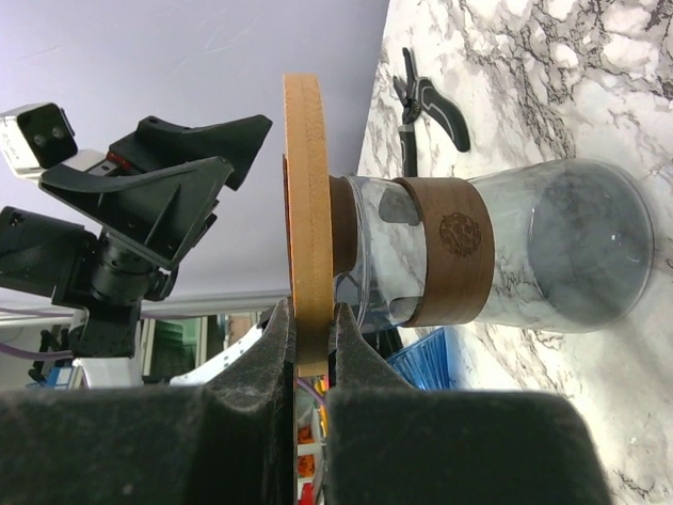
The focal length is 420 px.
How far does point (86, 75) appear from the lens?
21.12 inches

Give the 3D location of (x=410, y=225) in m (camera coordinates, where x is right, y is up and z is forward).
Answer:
(0.029, 0.011, 0.168)

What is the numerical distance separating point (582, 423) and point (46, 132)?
37.8 centimetres

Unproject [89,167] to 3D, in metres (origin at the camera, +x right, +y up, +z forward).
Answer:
(-0.189, 0.065, 0.318)

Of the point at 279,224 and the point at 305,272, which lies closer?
the point at 305,272

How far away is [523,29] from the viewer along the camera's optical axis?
10.18 inches

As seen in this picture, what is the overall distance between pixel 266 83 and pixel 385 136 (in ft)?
0.647

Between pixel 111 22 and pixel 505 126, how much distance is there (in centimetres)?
48.3

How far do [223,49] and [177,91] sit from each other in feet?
0.286

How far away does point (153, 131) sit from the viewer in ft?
1.177

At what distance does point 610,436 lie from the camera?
0.031 m

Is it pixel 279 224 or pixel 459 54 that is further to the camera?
pixel 279 224

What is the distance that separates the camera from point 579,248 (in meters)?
0.183

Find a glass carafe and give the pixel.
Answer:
[571,247]

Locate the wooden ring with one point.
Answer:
[305,209]

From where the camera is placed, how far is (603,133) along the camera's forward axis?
20.4 cm

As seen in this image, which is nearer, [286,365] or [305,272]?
[286,365]

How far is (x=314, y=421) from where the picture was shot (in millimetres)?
2310

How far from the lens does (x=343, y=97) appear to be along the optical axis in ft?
2.021
